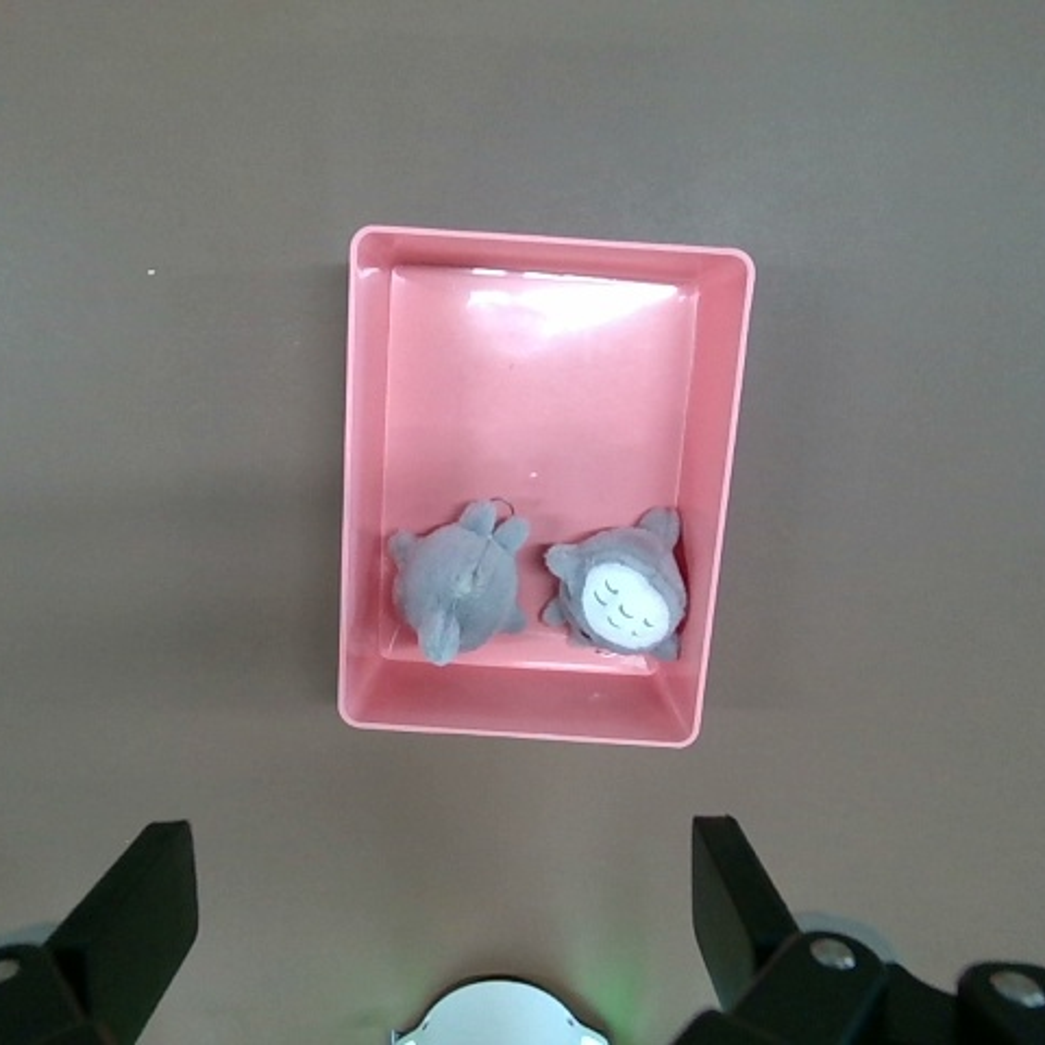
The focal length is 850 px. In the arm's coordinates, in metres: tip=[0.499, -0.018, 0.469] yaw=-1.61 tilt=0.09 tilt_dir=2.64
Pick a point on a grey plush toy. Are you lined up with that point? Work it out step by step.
Grey plush toy: at (458, 575)
Spot straight below the gripper: (504, 480)
Offset right in the picture ≈ -0.030 m
Offset up in the picture ≈ -0.055 m
Picture right, in the arm's axes = (cos(yaw), sin(yaw)) = (cos(-1.61), sin(-1.61)) = (-0.039, -0.999)
Picture up, in the arm's axes = (-sin(yaw), cos(yaw)) = (0.999, -0.039)
Move = offset right · picture right + offset up · picture up = -0.030 · (-0.039, -0.999) + (-0.055) · (0.999, -0.039) = (-0.054, 0.032) m
New position = tip + move = (0.499, -0.018) + (-0.054, 0.032) = (0.445, 0.014) m
Distance to move = √((-0.054)² + 0.032²) = 0.063 m
Lined up (within 0.02 m)? 0.063 ≥ 0.02, so no
